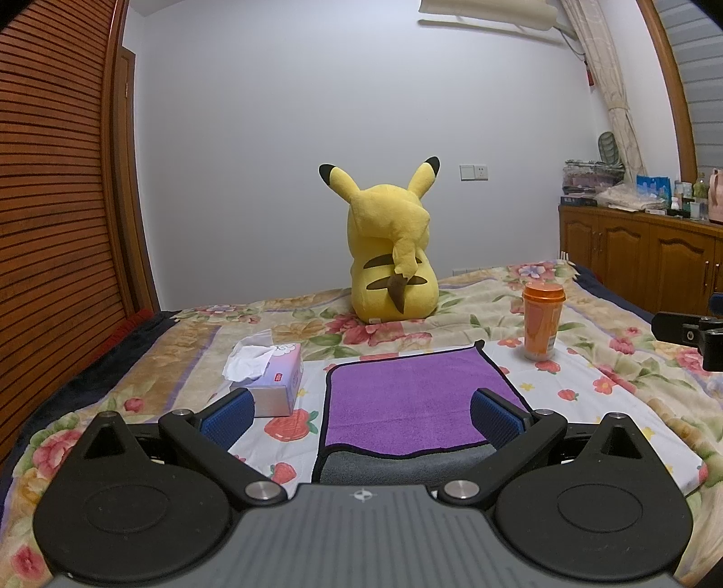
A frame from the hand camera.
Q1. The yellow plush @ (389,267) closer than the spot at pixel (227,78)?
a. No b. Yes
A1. b.

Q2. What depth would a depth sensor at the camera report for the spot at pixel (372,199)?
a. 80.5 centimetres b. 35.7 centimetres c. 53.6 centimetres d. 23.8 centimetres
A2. a.

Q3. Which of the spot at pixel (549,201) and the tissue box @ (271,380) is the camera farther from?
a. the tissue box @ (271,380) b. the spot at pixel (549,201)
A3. b.

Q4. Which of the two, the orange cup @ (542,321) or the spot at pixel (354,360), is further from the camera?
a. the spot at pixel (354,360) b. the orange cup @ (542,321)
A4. a.

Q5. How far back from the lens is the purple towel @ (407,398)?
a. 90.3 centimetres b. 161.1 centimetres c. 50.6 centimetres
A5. c.

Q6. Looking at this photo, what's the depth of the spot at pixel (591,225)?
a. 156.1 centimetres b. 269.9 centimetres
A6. a.

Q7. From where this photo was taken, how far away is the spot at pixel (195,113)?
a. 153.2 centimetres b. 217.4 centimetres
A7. a.

